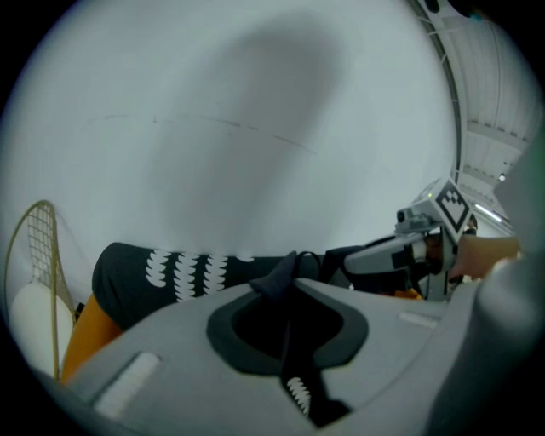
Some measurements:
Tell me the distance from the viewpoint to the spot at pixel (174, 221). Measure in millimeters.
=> roughly 251 mm
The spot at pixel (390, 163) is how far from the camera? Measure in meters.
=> roughly 0.405 m
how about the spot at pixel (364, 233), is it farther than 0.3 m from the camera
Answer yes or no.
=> yes
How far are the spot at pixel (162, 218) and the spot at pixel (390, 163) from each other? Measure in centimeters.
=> roughly 78.4 cm
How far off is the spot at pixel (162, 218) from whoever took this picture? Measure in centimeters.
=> roughly 23.6 cm
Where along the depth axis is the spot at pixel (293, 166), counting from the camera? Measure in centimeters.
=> roughly 29.7 cm
